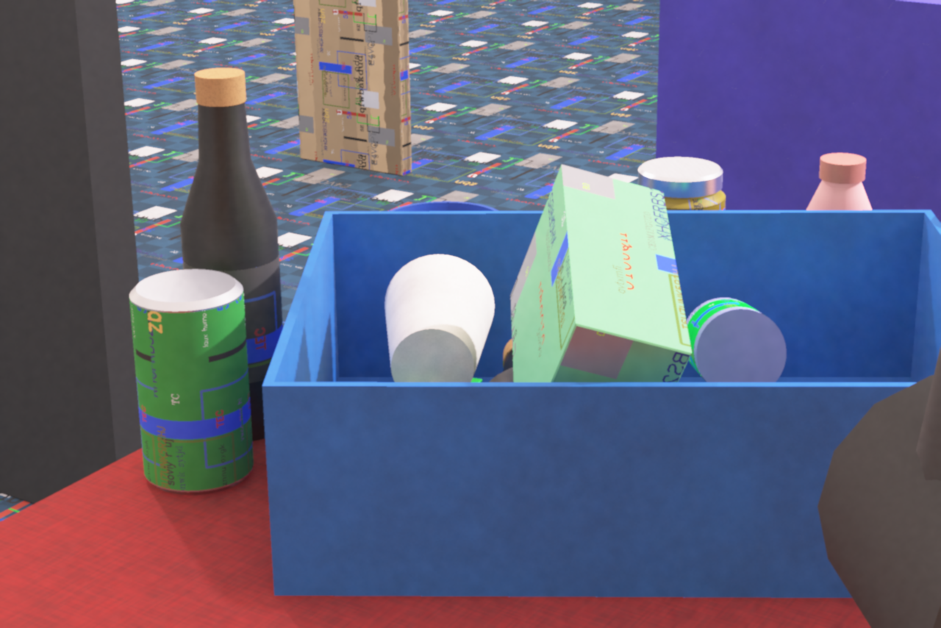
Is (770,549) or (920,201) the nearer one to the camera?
(770,549)

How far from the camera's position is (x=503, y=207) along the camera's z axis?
3.728m

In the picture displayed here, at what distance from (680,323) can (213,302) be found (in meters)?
0.273

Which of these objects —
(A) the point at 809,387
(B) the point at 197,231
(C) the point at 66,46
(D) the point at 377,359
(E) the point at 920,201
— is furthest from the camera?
(C) the point at 66,46

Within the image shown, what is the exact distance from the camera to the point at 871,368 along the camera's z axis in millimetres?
1189

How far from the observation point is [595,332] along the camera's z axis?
882 mm

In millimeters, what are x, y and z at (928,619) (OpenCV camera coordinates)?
(153, 102, 585)

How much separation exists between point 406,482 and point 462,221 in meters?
0.299

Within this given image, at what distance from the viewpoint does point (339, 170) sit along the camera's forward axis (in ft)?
13.165

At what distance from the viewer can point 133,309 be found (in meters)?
1.014

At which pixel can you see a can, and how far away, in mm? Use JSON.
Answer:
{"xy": [192, 381], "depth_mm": 1013}

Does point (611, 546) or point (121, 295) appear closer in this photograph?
point (611, 546)

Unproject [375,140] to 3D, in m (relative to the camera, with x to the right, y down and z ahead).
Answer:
(-0.215, -0.391, 3.965)

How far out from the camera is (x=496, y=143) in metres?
4.223

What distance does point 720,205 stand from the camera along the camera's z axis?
1.197 m

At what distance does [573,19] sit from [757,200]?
4.121 meters

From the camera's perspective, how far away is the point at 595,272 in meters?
0.925

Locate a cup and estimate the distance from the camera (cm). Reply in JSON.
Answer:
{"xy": [437, 320], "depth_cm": 106.0}

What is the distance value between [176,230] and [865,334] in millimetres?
2576
